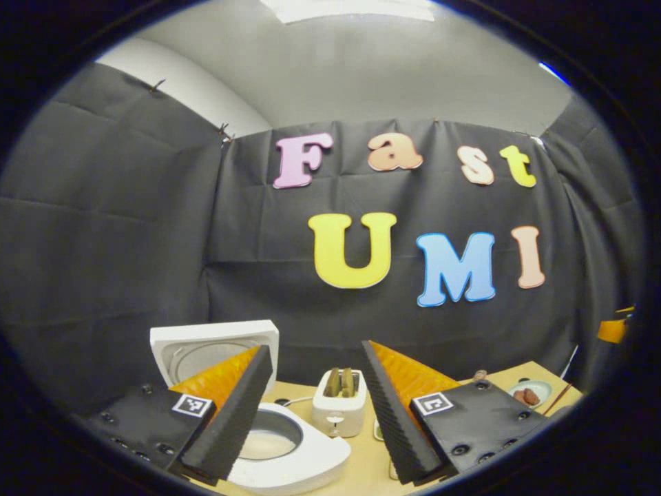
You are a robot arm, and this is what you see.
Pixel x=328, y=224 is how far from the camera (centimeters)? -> 90.3 cm
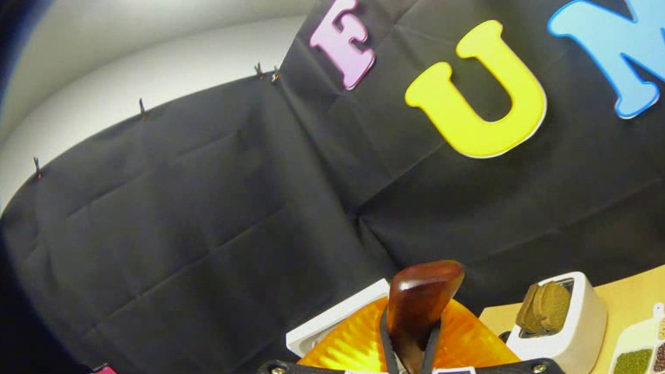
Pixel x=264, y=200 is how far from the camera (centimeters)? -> 108.6 cm
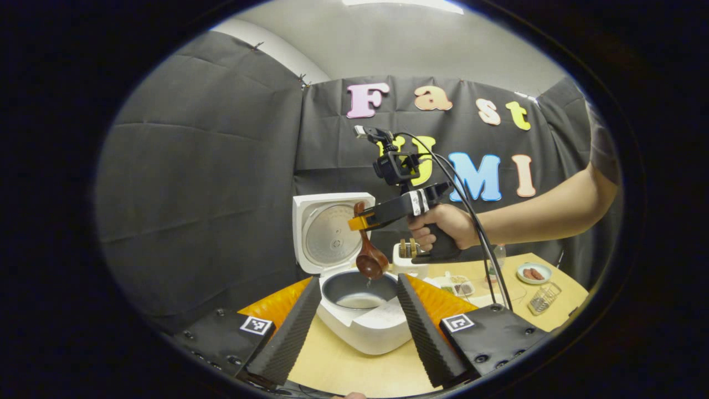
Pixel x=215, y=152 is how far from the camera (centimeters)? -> 56.1 cm
